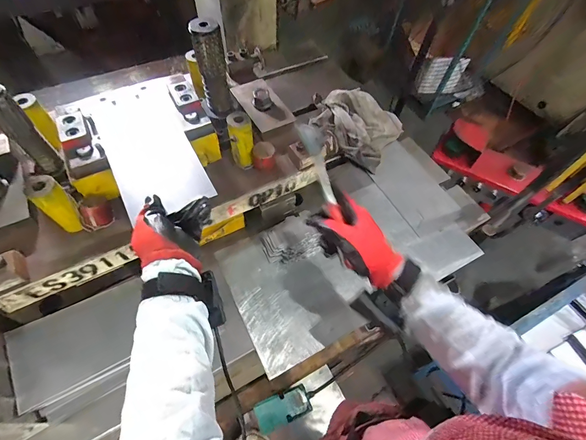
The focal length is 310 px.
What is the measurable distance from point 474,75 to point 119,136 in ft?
8.666

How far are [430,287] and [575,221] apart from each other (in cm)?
103.6

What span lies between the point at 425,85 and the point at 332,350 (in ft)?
6.457

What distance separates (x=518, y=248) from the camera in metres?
1.408

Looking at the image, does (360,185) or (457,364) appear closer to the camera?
(457,364)

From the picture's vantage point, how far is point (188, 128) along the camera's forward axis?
1.715ft

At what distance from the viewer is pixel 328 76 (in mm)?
1029

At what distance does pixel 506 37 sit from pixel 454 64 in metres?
0.331

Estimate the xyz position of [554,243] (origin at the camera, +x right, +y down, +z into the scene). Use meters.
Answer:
(1.033, 0.094, 1.239)

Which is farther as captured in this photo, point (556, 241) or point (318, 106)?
point (556, 241)

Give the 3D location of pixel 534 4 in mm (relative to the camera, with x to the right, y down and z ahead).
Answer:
(1348, -1201, 1753)

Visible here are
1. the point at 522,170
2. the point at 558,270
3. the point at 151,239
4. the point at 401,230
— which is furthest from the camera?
the point at 558,270

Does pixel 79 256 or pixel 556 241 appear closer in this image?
pixel 79 256

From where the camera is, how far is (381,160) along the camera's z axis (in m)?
0.772

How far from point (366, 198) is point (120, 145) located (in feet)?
1.674

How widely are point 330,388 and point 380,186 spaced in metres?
0.915

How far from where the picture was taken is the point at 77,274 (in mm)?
496

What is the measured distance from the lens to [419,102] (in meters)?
2.439

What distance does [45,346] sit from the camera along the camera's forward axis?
46.2 cm

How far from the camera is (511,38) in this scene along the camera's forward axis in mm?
2029

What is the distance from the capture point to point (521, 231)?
1267 millimetres

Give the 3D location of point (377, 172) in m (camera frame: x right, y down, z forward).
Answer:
(0.206, -0.116, 0.763)

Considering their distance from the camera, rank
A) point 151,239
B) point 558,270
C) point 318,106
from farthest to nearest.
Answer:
point 558,270
point 318,106
point 151,239
